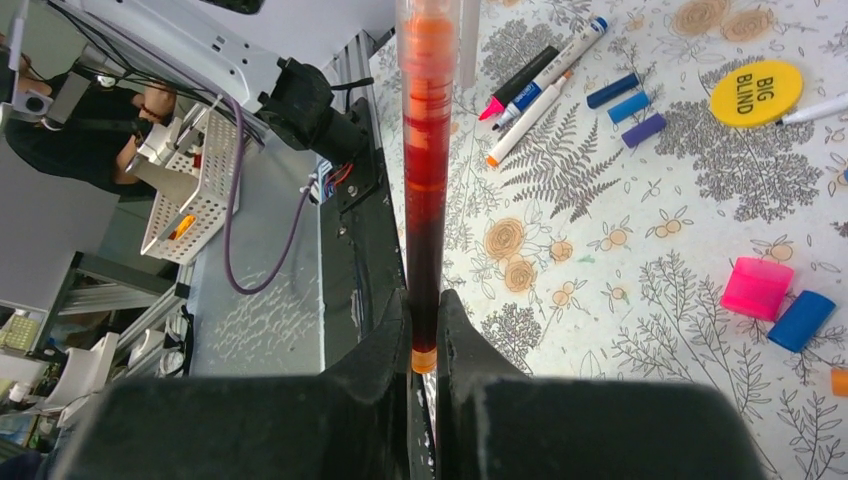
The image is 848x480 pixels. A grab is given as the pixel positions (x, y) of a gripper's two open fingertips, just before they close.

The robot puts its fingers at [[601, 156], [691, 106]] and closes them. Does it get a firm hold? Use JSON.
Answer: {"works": true}

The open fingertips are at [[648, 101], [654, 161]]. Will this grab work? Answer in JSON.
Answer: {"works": false, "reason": "blocked"}

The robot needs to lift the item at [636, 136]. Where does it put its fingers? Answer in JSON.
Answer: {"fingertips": [[636, 121], [654, 145]]}

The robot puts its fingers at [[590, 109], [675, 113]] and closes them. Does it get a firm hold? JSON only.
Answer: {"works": false, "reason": "slips"}

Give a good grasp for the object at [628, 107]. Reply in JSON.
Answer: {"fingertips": [[596, 130], [663, 89]]}

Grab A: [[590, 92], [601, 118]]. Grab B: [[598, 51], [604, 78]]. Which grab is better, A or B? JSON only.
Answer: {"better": "A", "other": "misses"}

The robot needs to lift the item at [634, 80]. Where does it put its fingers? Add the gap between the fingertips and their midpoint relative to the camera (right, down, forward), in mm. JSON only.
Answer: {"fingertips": [[570, 122], [660, 64]], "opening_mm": 81, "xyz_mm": [157, -127, 365]}

